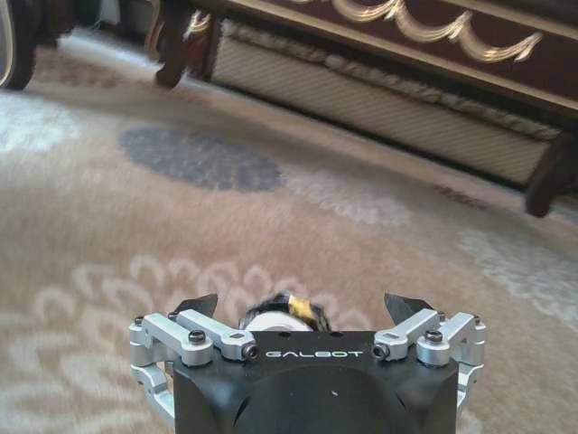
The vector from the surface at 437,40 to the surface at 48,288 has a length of 639 millimeters.
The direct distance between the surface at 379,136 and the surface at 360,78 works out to 294 millimeters.
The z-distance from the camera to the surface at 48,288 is 320 millimeters.
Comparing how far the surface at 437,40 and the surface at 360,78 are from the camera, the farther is the surface at 360,78.
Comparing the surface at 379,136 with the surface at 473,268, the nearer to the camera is the surface at 473,268.
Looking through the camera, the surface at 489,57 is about 566 millimeters away.
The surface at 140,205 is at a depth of 504 millimeters.
